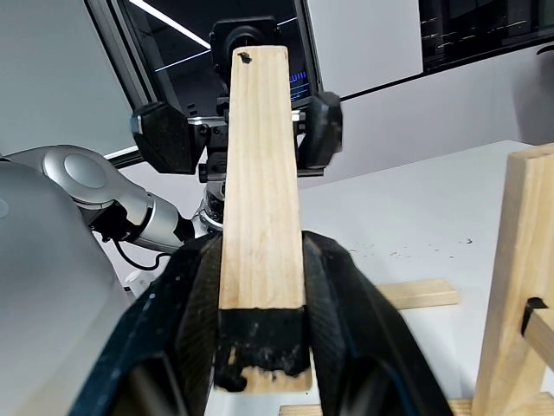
dist the leg at (x=260, y=182) to point (x=18, y=202) (centimetres)? 21.3
Based on this photo, what's the distance between point (x=523, y=155) and point (x=24, y=258) (centimetres)? 33.0
What's the depth to the leg at (x=260, y=182) (centimetres)? 10.6
Tell me the distance from the viewpoint to point (x=512, y=216). (in centimetres) 15.7
which is nearer, point (x=234, y=372) or point (x=24, y=258) point (x=234, y=372)
Determine whether point (x=18, y=202) or point (x=419, y=280) is closer to the camera. point (x=18, y=202)
Pick the farther one: point (x=228, y=232) or point (x=523, y=155). point (x=523, y=155)
